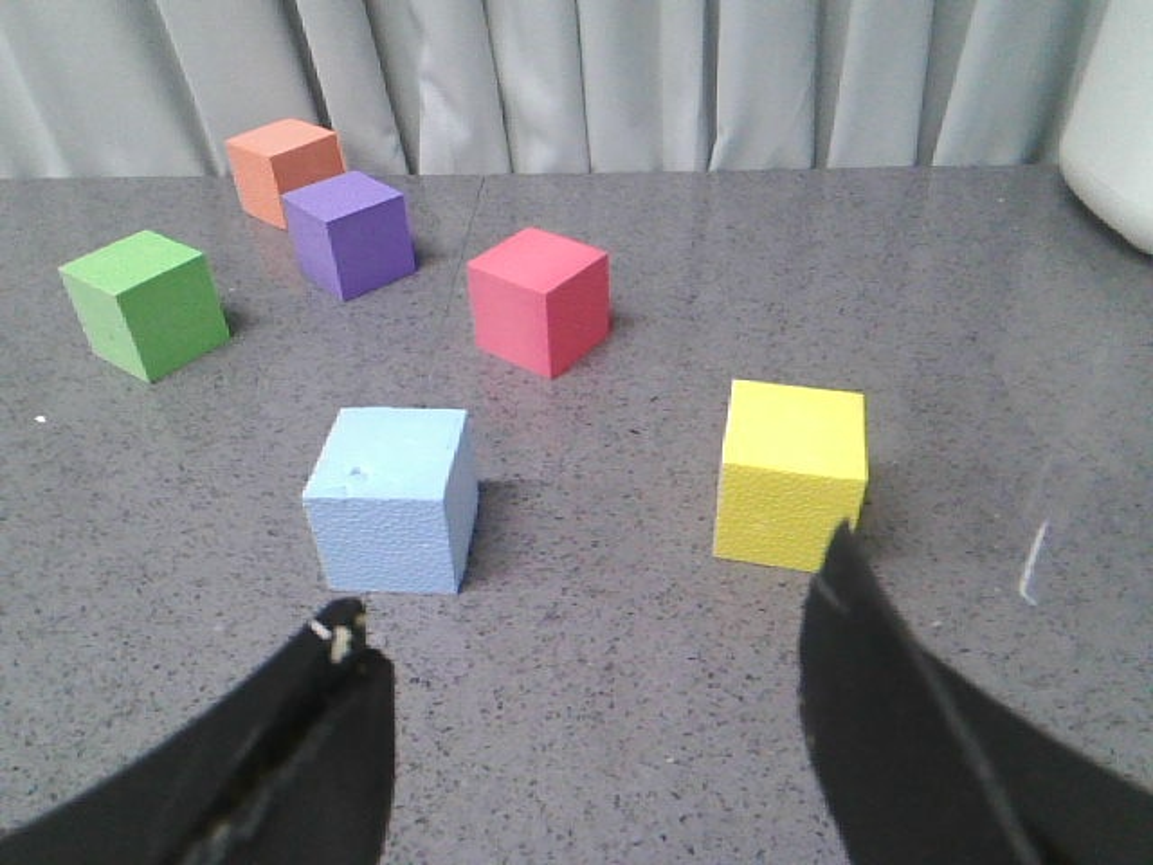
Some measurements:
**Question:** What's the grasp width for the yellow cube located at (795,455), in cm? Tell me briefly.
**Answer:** Edge to edge, the yellow cube located at (795,455) spans 5.9cm.

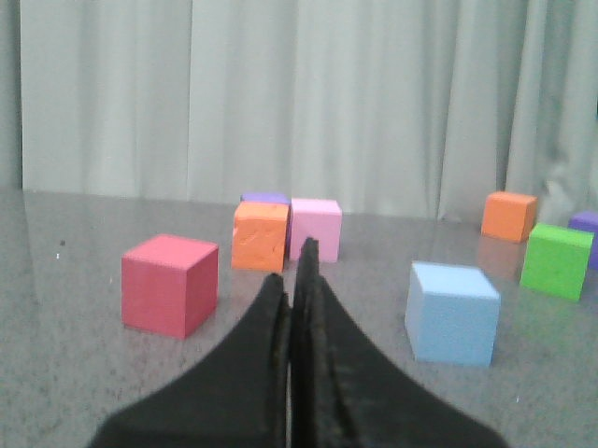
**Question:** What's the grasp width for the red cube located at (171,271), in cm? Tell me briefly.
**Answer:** Edge to edge, the red cube located at (171,271) spans 8.2cm.

